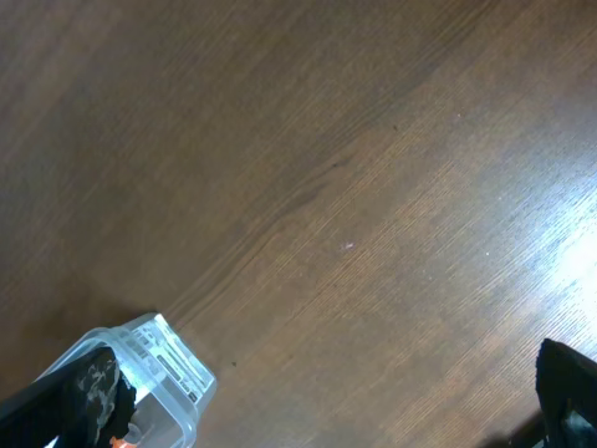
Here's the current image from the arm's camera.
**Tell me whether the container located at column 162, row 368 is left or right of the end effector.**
Left.

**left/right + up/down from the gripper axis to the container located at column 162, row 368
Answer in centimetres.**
Left by 14.1 centimetres; down by 20.9 centimetres.

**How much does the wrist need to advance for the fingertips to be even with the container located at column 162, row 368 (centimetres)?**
Around 21.2 centimetres.

